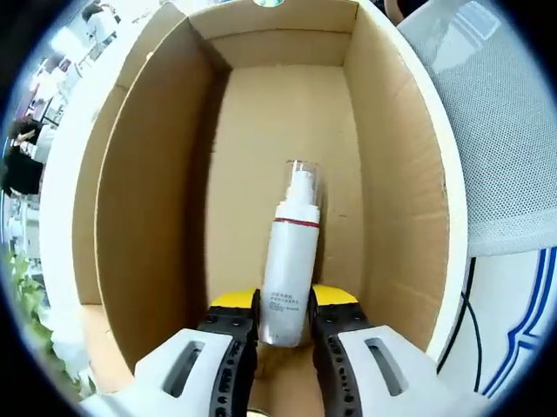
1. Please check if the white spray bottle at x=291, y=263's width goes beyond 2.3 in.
No
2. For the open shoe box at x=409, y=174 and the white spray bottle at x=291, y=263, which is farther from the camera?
the white spray bottle
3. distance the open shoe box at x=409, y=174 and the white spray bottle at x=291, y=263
About 3 in.
